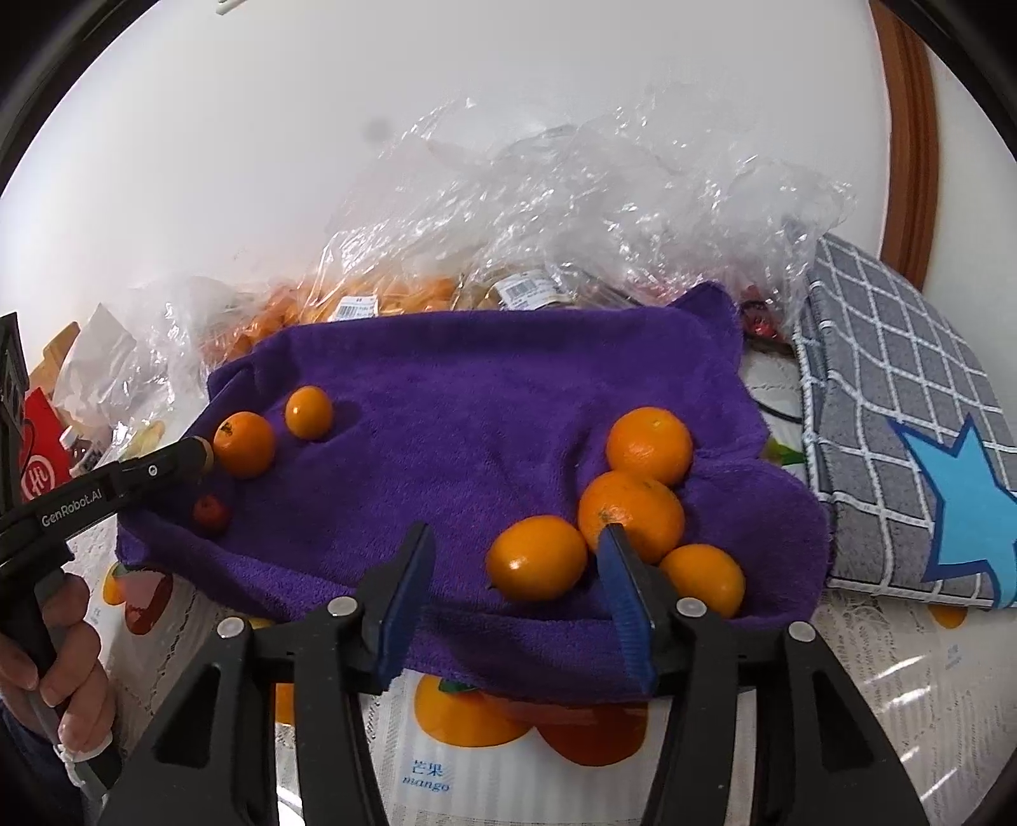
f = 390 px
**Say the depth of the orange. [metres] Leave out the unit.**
0.129

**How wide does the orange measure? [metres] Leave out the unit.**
0.036

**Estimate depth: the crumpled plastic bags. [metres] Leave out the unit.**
0.286

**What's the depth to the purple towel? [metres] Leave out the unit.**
0.234

